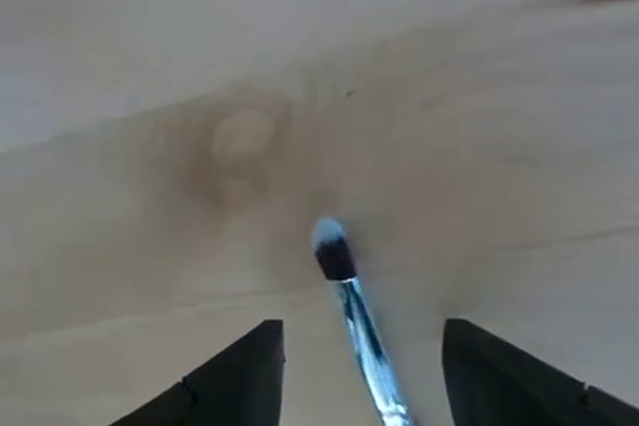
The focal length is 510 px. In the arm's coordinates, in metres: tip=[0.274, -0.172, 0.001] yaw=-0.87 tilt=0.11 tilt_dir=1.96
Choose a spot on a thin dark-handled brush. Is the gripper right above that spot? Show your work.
Thin dark-handled brush: at (363, 341)
Where the gripper would land: (349, 327)
Error right in the image ≈ 0.002 m
Error up in the image ≈ -0.003 m
Image right, in the arm's axes = (cos(yaw), sin(yaw)) = (cos(-0.87), sin(-0.87)) = (0.645, -0.764)
Image up, in the arm's axes = (-sin(yaw), cos(yaw)) = (0.764, 0.645)
Move = error right · image right + error up · image up = 0.002 · (0.645, -0.764) + (-0.003) · (0.764, 0.645) = (-0.001, -0.003) m
Target = tip + move = (0.274, -0.172) + (-0.001, -0.003) = (0.273, -0.175) m
Length of the move = √((-0.001)² + (-0.003)²) = 0.003 m
Lined up (within 0.02 m)? 0.003 < 0.02, so yes
